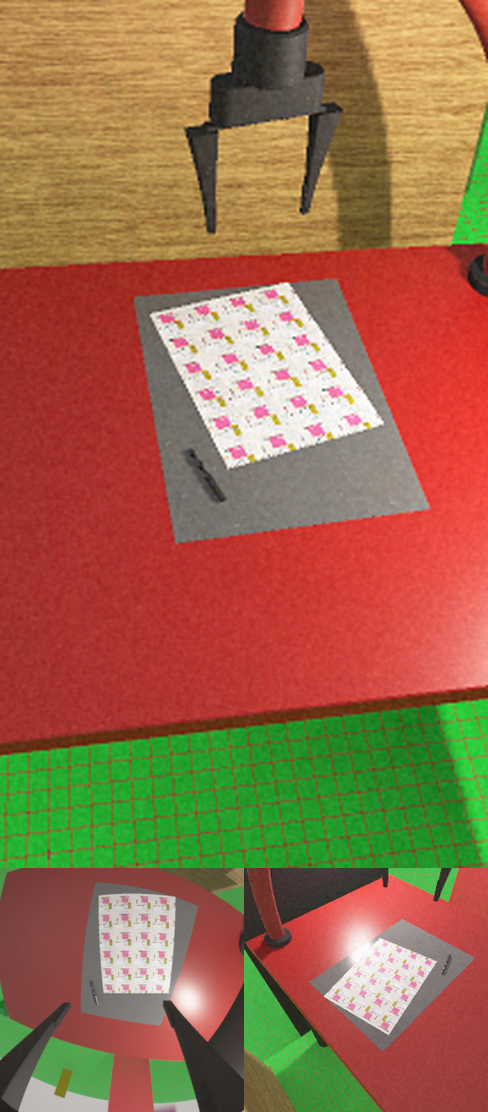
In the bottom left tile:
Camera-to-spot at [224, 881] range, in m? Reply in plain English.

The spot at [224, 881] is at a depth of 0.38 meters.

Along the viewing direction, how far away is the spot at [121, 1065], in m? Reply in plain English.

The spot at [121, 1065] lies at roughly 1.51 meters from the camera.

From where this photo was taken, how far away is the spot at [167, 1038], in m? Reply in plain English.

The depth of the spot at [167, 1038] is 0.50 meters.

